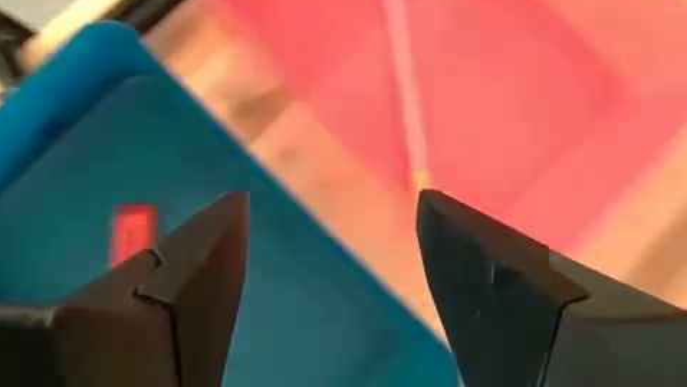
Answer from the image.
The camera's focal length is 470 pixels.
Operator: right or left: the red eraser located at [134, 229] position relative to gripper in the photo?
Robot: left
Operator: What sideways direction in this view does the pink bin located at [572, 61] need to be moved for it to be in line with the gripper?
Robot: left
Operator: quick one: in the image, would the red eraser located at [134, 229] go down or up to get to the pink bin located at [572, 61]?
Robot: up
